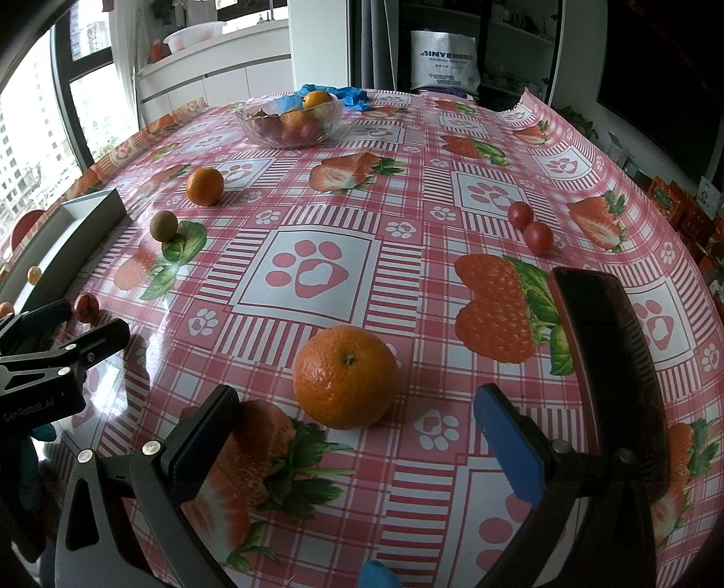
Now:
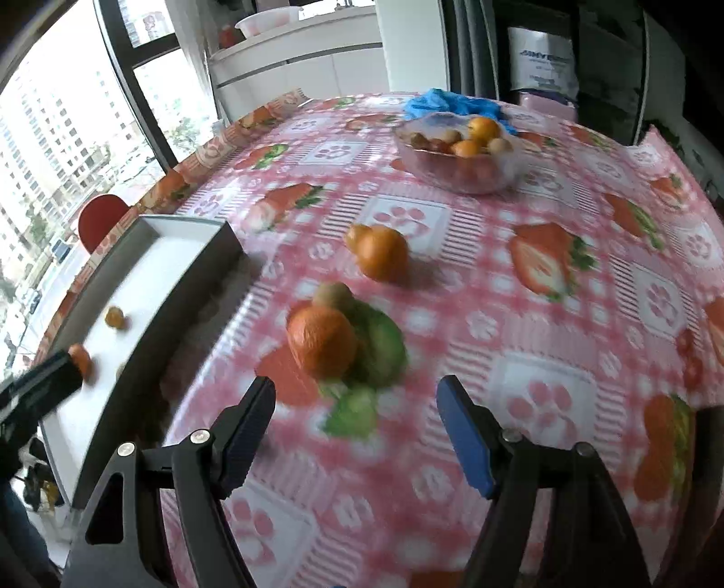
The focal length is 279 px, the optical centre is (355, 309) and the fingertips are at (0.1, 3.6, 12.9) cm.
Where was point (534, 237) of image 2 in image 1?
[338, 162]
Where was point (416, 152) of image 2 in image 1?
[247, 121]
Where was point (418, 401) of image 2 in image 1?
[205, 267]
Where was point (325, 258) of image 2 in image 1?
[175, 203]
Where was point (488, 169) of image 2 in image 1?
[309, 126]
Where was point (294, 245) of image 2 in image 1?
[159, 201]
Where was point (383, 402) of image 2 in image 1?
[182, 271]
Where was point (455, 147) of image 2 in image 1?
[287, 115]
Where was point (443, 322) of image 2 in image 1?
[238, 220]
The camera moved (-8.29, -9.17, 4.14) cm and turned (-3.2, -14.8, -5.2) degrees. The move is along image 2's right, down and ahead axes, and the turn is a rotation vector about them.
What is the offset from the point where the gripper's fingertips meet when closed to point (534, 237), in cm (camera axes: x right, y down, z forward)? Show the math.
Same point in image 1: (338, 162)
Lens distortion: too large to triangulate
Depth by eye ≈ 18.1 cm
Right of the camera ≈ 14.1 cm
Down from the camera ≈ -5.6 cm
From the fingertips = (right, down, depth) - fingertips = (14.1, -5.6, 18.1) - (0.1, 3.6, 12.9) = (14.0, -9.2, 5.2) cm
Is that point where the fingertips would close? no
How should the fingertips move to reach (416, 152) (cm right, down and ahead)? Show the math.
Same point in image 1: (247, 121)
Lens distortion: too large to triangulate
Depth by eye ≈ 19.2 cm
Right of the camera ≈ 4.9 cm
Down from the camera ≈ -12.4 cm
From the fingertips = (right, down, depth) - fingertips = (4.9, -12.4, 19.2) - (0.1, 3.6, 12.9) = (4.8, -16.0, 6.3) cm
Is that point where the fingertips would close? no
